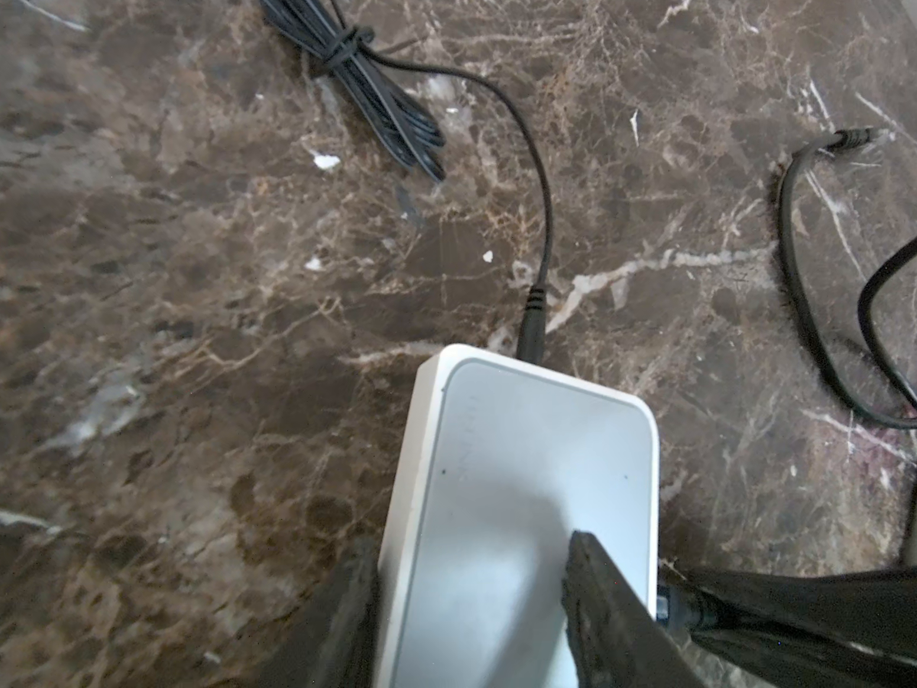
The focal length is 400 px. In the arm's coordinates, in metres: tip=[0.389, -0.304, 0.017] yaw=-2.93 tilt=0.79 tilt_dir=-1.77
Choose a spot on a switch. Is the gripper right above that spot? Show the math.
Switch: at (522, 458)
Where the gripper would land: (467, 562)
Error right in the picture ~ 0.012 m
Error up in the picture ~ 0.022 m
Picture right, in the arm's axes = (cos(yaw), sin(yaw)) = (cos(-2.93), sin(-2.93)) = (-0.978, -0.210)
Picture up, in the arm's axes = (-sin(yaw), cos(yaw)) = (0.210, -0.978)
Move = error right * picture right + error up * picture up = 0.012 * (-0.978, -0.210) + 0.022 * (0.210, -0.978) = (-0.007, -0.024) m
New position = tip + move = (0.389, -0.304) + (-0.007, -0.024) = (0.382, -0.328) m
Distance to move = sqrt((-0.007)**2 + (-0.024)**2) = 0.025 m
Lined up (within 0.02 m)? 0.025 >= 0.02, so no
